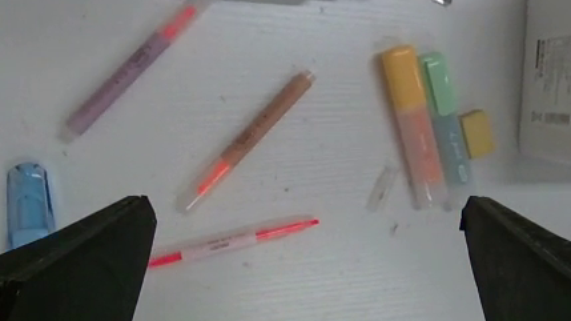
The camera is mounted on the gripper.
Based on the photo, the length of the orange highlighter at <399, 63> is estimated at 118mm.
The orange highlighter at <399, 63> has a width of 22mm.
From where the picture was taken, the green highlighter at <435, 72> is about 363mm away.
As the crow flies, the red pen at <254, 235> to the green highlighter at <435, 72> is 166mm.
From the look of it, the red pen at <254, 235> is 339mm from the camera.
